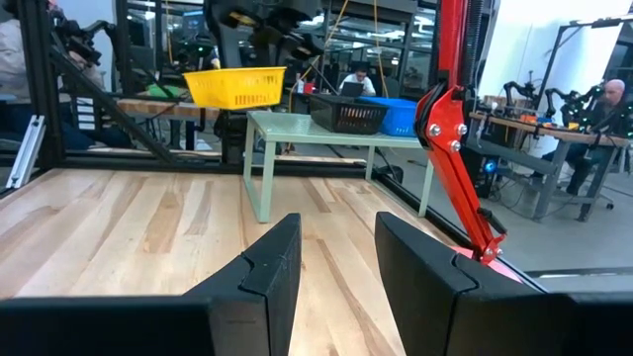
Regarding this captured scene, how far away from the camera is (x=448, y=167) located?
27.3 centimetres

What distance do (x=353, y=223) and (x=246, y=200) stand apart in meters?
0.206

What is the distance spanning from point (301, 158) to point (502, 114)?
11.037 feet

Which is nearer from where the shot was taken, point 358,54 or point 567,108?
point 567,108

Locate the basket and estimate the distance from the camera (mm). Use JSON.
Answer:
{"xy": [235, 87], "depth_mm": 484}

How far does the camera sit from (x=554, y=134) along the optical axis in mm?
2703

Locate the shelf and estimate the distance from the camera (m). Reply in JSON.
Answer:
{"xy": [336, 137], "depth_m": 0.517}

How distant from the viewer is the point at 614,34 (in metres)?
3.445

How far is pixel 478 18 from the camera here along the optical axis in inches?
8.69

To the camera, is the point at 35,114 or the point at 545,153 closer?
the point at 35,114

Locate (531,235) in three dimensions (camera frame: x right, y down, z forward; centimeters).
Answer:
(177.1, 48.6, 263.8)

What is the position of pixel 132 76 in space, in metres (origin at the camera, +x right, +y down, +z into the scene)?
(-1.092, -0.594, 1.911)

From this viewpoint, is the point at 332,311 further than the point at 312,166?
No

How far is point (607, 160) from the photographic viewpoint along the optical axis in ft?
9.399

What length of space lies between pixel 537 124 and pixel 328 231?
3.212 m

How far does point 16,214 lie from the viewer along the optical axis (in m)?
0.469

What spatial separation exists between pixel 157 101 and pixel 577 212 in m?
3.909

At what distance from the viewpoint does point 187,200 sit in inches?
23.11

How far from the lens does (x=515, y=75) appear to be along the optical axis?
11.735 feet
